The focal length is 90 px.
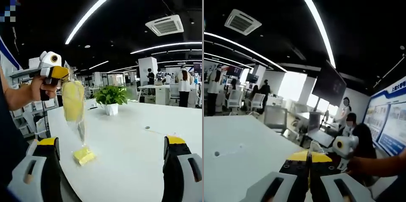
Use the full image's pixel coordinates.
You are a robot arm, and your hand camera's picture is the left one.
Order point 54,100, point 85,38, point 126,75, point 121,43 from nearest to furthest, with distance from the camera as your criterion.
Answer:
point 54,100, point 85,38, point 121,43, point 126,75

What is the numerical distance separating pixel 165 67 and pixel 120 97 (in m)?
6.51

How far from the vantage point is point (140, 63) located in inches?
199.37

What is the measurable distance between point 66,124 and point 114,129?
512mm

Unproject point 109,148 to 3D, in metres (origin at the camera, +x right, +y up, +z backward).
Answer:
(0.039, -0.267, -0.442)

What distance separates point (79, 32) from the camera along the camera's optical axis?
2110 mm

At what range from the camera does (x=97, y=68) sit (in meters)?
5.78

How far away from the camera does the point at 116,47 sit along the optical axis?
11.349 feet

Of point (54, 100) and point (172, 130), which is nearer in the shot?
point (172, 130)

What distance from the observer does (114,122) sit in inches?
29.62

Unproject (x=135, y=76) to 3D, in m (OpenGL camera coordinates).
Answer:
(2.324, 1.680, -5.522)

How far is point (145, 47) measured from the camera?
10.436 ft

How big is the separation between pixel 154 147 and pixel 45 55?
24.32 inches

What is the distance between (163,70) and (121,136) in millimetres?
6700

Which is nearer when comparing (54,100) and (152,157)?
(152,157)

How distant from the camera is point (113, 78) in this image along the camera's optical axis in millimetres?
5737

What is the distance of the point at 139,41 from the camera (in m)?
2.77
